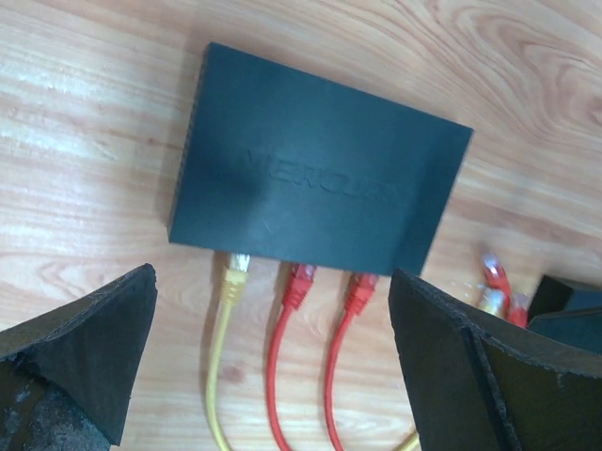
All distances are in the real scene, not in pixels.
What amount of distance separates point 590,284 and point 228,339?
0.309m

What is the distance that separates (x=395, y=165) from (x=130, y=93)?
148 mm

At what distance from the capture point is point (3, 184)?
0.626 feet

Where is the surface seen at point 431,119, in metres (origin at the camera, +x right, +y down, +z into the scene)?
(0.073, -0.060, 0.236)

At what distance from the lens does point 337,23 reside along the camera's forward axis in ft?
0.741

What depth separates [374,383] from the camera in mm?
312

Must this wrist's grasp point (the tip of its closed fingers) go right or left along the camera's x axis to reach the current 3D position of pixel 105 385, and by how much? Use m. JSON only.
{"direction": "left", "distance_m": 0.040}

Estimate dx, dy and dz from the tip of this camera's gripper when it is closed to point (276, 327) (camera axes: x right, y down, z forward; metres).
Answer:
(-0.005, 0.047, 0.113)

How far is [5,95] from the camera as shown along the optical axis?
0.594 ft

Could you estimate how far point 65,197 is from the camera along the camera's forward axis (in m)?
0.202

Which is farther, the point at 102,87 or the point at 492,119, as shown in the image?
the point at 492,119

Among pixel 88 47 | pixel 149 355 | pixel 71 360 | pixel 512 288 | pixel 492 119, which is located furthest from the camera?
pixel 512 288

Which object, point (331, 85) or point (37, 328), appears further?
point (331, 85)

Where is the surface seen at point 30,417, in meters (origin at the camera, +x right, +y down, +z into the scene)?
(-0.048, 0.035, 0.069)

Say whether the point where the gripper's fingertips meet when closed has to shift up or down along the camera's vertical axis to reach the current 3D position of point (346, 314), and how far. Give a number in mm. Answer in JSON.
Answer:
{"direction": "down", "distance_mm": 41}

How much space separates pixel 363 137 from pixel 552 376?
17.4 centimetres

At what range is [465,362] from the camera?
94mm

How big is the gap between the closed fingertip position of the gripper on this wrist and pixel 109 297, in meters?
0.059

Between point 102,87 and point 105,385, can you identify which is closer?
point 105,385

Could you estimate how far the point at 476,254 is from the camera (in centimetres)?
30.9

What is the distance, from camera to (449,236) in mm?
295

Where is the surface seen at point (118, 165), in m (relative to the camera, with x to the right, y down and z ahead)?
(-0.096, -0.031, 0.207)

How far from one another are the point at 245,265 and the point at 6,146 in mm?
133

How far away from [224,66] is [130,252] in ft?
0.369

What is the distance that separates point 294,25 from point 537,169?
206mm

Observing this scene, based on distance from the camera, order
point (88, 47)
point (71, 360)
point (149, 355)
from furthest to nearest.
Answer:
point (149, 355) → point (88, 47) → point (71, 360)

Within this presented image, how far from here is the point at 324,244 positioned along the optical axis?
0.234m
